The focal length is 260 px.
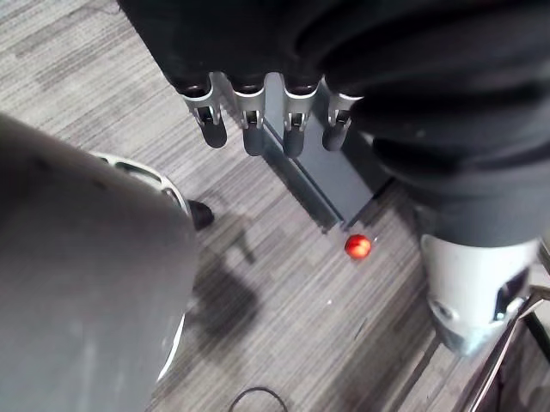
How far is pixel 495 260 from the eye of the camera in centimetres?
7.8

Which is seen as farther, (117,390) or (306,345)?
(306,345)

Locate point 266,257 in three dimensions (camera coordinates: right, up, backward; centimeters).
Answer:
(-3.7, -9.9, -59.6)

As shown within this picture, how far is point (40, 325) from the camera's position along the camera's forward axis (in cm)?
5.9

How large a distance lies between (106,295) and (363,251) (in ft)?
1.938

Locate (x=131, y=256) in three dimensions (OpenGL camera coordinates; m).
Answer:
(-0.051, -0.014, -0.087)

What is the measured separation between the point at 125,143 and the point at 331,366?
26.51 inches

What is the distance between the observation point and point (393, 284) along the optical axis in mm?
685

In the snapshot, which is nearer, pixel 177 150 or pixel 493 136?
pixel 493 136

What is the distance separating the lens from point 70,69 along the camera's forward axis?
493 mm

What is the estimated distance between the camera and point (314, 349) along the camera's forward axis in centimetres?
61.6

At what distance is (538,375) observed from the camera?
2.592 ft

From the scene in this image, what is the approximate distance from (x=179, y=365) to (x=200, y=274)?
187 mm

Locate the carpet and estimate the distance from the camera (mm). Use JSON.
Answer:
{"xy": [284, 326], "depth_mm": 598}

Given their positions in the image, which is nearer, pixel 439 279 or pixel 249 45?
pixel 249 45

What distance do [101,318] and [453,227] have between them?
10.3cm

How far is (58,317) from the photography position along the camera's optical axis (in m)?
0.063

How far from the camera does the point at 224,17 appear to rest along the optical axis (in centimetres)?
6.4
